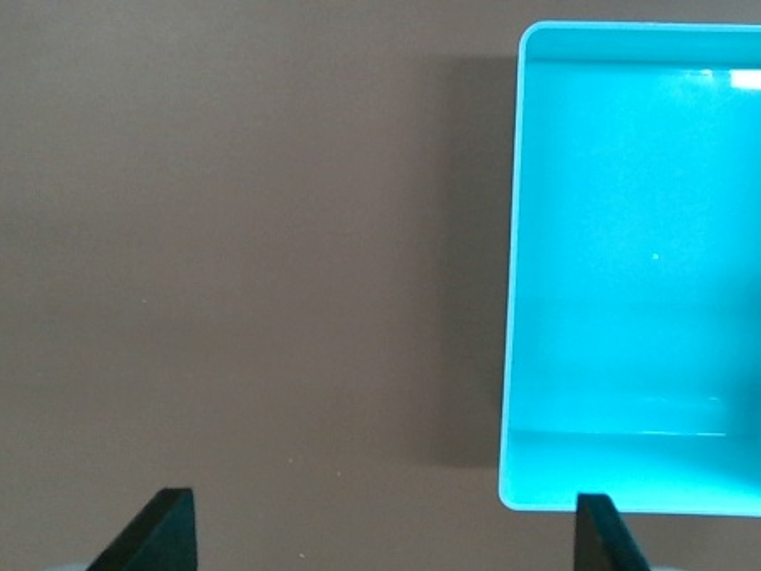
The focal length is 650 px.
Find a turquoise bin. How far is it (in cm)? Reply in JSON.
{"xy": [711, 177], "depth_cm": 48.8}
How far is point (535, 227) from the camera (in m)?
0.50
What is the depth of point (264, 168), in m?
0.50
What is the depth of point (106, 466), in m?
0.56
